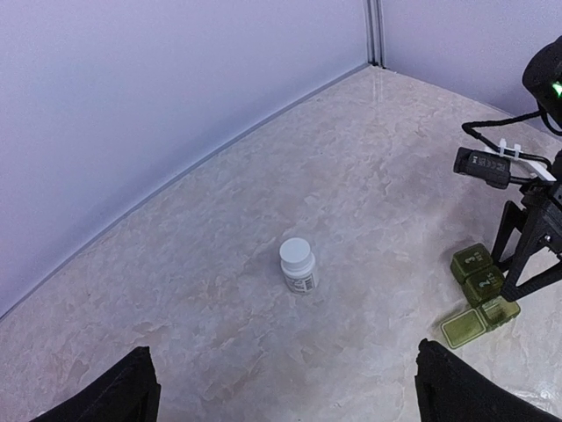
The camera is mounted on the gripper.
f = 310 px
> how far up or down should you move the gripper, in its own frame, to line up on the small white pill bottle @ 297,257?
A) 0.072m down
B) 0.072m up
A) 0.072m down
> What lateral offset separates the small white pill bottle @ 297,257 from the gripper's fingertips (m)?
0.013m to the right
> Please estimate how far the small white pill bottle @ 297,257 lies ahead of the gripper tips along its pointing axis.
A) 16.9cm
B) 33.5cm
A) 16.9cm
